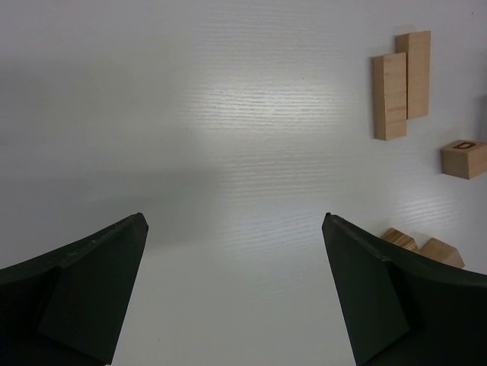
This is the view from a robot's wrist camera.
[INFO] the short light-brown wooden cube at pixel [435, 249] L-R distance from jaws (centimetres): 21.9 to the right
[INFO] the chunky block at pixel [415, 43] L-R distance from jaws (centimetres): 15.7 to the right
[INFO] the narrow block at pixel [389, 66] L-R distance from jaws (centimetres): 13.4 to the right
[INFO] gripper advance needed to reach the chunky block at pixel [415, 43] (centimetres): 17.9
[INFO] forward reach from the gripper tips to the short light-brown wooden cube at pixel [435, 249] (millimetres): 73
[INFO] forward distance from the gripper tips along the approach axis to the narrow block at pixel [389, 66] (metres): 0.162
